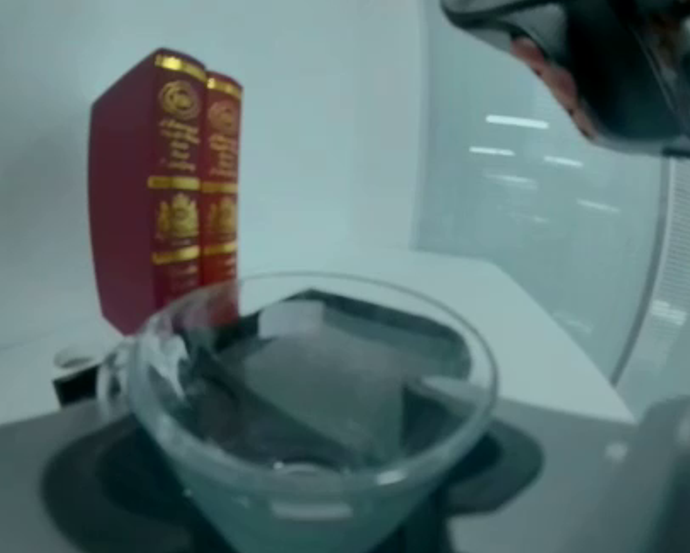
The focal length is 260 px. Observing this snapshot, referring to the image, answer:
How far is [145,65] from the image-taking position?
4.89 inches

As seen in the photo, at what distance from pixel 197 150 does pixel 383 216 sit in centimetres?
87.5

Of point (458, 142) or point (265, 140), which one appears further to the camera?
point (458, 142)

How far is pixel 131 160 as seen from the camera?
0.148m

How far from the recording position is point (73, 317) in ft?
0.676

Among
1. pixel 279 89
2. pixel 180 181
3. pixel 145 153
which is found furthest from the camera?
pixel 279 89

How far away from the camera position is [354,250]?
0.890 m

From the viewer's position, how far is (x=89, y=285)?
22.0 cm

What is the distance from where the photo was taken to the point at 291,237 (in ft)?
2.163

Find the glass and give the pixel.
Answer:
(308, 421)

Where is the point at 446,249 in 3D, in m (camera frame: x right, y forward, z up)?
(0.392, 0.976, 0.101)

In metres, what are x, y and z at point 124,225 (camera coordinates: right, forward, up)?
(-0.188, 0.169, 0.043)

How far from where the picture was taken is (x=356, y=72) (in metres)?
0.850

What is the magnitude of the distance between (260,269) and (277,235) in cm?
9.8

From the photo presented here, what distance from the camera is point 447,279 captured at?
0.616m

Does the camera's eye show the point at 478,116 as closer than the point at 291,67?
No

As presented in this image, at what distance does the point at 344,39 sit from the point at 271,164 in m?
0.654

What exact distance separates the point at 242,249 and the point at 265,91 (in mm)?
346
